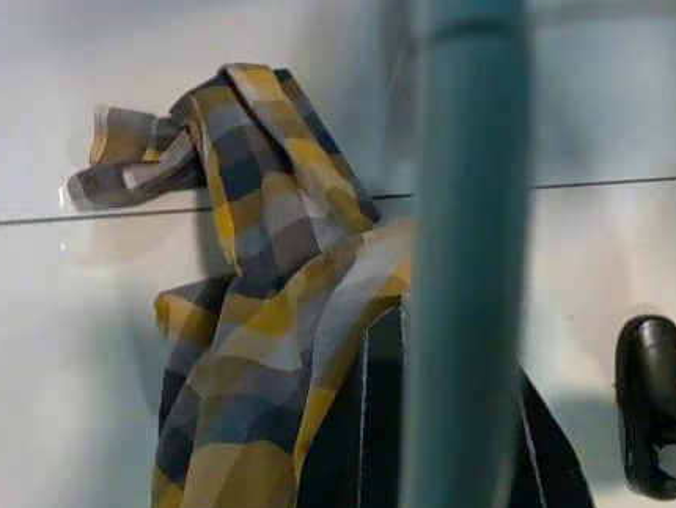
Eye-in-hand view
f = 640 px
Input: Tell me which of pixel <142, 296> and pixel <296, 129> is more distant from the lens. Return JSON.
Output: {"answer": "pixel <142, 296>"}
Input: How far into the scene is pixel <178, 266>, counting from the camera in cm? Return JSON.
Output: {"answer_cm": 68.8}
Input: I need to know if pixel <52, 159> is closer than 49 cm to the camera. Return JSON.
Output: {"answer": false}
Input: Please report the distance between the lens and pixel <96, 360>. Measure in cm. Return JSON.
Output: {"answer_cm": 69.6}
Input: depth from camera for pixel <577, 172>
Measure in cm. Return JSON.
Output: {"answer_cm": 65.8}
